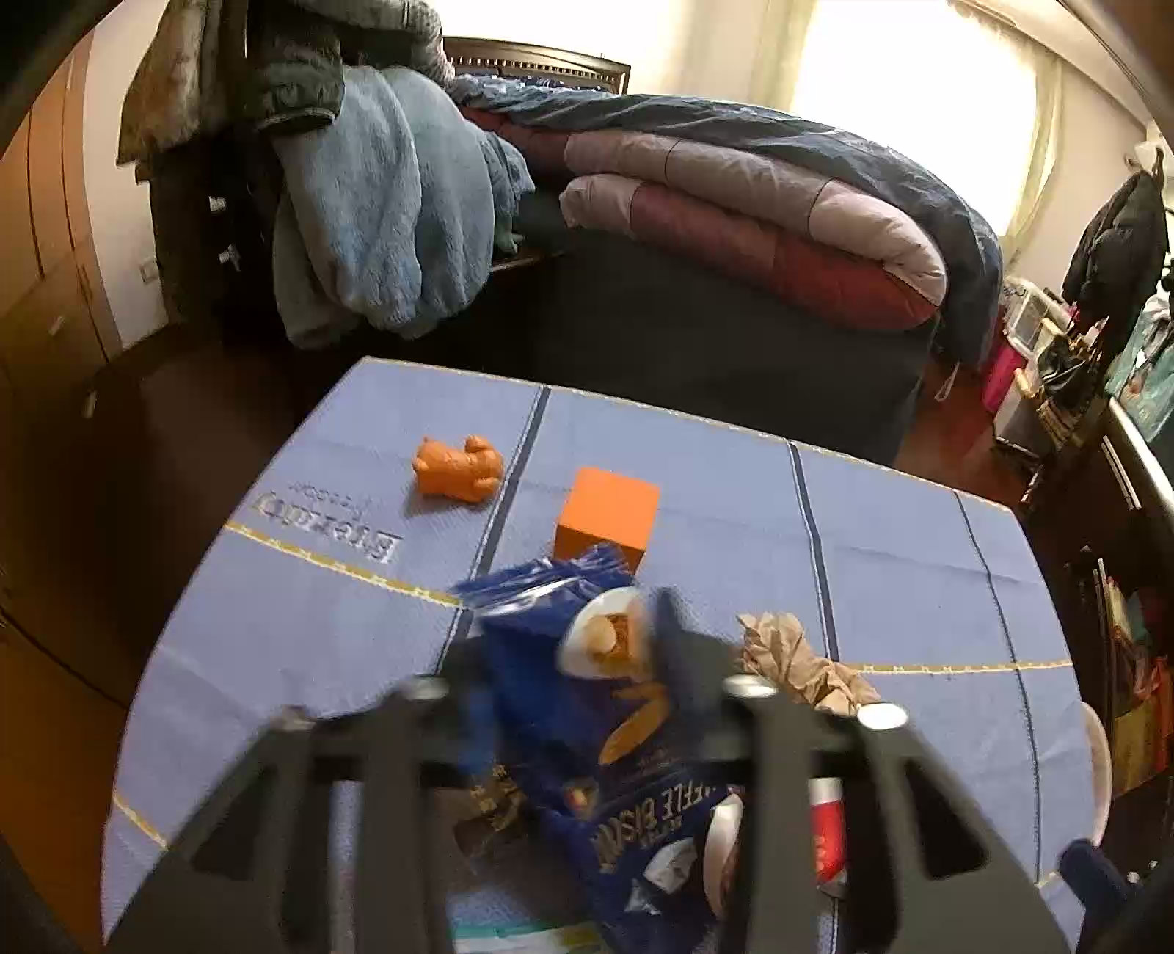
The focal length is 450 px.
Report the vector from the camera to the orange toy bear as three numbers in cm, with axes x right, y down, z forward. (-6.1, -0.8, 20.5)
